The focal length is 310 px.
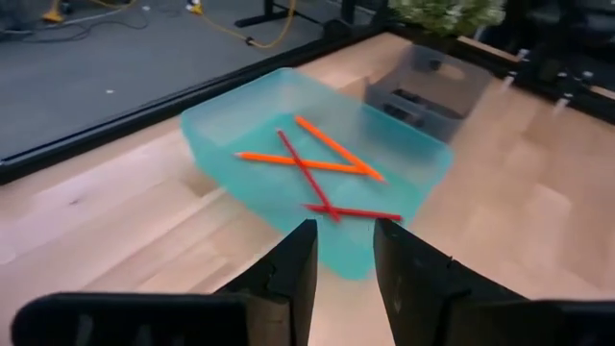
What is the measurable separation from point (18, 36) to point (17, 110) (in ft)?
3.273

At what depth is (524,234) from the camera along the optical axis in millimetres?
357

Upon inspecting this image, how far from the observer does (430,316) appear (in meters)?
0.063

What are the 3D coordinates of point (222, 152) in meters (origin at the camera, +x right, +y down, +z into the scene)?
(-0.087, -0.023, 0.308)

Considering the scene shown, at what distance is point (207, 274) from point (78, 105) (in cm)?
202.2

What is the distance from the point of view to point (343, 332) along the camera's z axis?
26.1 cm

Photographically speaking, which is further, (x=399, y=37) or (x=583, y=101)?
(x=399, y=37)

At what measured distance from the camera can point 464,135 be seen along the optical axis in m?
0.487

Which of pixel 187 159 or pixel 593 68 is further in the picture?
pixel 593 68

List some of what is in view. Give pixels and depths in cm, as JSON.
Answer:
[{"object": "teal bin", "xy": [404, 144], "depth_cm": 38.7}]

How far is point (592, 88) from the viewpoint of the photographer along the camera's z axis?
62.2cm

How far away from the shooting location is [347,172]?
0.395m

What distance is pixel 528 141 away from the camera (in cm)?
49.6

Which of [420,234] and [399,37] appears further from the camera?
[399,37]

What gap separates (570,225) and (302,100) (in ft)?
1.236

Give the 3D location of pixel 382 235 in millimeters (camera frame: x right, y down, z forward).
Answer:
(21, 17, 89)

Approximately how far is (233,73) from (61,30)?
2.788 meters

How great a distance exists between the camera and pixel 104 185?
1.102 ft
